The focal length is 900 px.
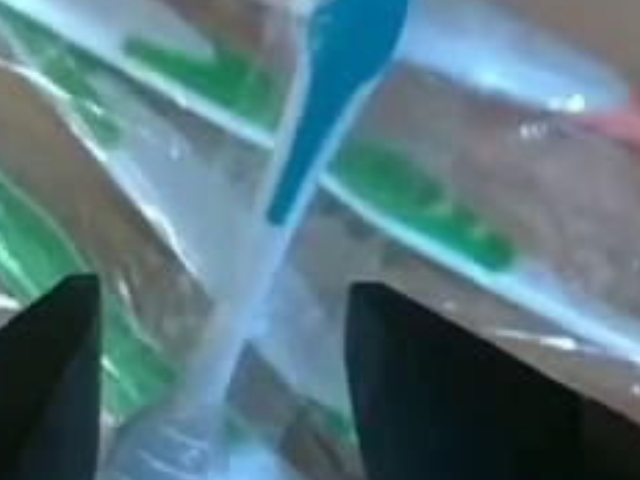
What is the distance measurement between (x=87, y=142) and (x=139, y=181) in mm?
10

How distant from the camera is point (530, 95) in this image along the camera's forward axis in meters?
0.14

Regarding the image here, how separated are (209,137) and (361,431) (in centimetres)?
4.7

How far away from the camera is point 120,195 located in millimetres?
128

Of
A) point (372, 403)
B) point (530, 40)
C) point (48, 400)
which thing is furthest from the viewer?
point (530, 40)

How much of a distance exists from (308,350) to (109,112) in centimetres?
4.4

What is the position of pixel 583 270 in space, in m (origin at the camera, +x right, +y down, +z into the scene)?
(0.036, 0.004, 0.136)

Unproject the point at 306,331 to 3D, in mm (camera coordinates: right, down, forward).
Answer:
(-2, 12, 126)

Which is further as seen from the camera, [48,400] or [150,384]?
[150,384]

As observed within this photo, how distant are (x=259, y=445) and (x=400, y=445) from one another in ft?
0.12

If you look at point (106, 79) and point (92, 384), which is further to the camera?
point (106, 79)

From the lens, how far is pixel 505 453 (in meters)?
0.07

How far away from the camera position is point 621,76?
0.476ft

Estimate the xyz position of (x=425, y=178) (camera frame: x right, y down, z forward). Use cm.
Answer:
(1.4, -0.9, 13.3)

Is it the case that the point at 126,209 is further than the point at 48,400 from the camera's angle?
Yes

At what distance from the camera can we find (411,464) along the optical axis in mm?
89

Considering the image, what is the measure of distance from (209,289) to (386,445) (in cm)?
3.8

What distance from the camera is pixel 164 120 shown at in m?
0.13

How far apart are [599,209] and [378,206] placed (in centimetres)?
3.3

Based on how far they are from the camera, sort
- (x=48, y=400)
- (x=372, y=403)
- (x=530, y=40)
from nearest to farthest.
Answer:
(x=48, y=400) → (x=372, y=403) → (x=530, y=40)

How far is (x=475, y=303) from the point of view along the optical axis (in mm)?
132

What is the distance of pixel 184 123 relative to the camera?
0.414 feet

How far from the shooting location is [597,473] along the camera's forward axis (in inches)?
2.71
